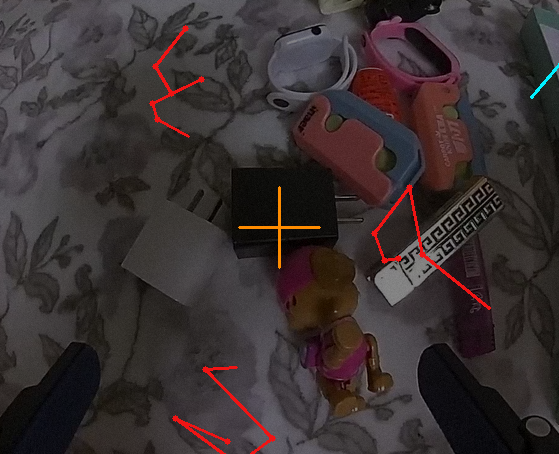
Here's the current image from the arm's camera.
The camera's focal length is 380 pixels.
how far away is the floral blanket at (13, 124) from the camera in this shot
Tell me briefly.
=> The floral blanket at (13, 124) sits about 0.240 m away.
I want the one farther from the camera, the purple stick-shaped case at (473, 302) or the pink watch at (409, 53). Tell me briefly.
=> The more distant is the pink watch.
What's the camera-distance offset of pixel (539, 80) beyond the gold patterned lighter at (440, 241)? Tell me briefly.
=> Just about 0.040 m.
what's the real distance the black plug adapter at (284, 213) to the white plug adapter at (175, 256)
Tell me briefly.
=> Straight line: 0.055 m.
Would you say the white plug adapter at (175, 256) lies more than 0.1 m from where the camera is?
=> Yes
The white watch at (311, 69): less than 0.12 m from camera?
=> No
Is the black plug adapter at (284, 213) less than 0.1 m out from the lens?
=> No
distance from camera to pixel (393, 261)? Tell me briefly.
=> I'd say 0.172 m.
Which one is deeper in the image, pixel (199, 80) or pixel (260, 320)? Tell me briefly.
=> Pixel (199, 80) is the farther one.
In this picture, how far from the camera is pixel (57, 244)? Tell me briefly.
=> The camera is 0.208 m from pixel (57, 244).
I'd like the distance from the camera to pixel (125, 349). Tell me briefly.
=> I'd say 0.187 m.
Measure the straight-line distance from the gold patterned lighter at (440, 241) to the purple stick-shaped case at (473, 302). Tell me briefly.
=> approx 0.039 m
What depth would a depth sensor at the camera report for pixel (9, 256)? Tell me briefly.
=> Roughly 0.209 m.
